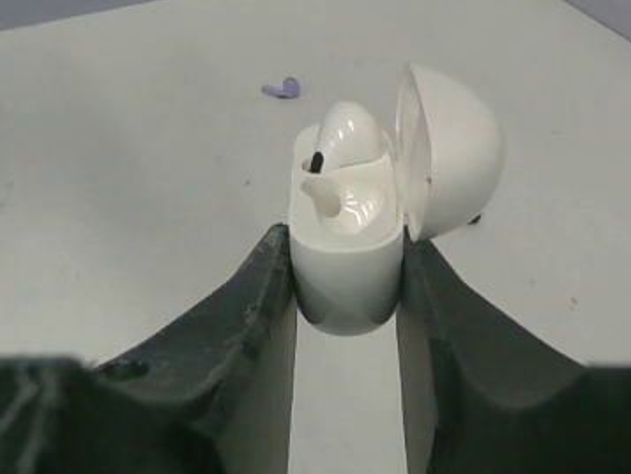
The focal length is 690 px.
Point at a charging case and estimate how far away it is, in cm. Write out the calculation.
Location: (433, 181)
Edges: (296, 282), (465, 87)
Size in the image = sqrt((465 - 296)^2 + (282 - 87)^2) = 258 px
Actual size ≈ 4.5 cm
Distance from the camera = focal length * actual size / size in the image = 690 * 4.5 / 258 = 12.0 cm
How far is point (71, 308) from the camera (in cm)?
40.4
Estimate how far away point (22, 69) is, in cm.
58.6
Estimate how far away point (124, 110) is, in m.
0.55
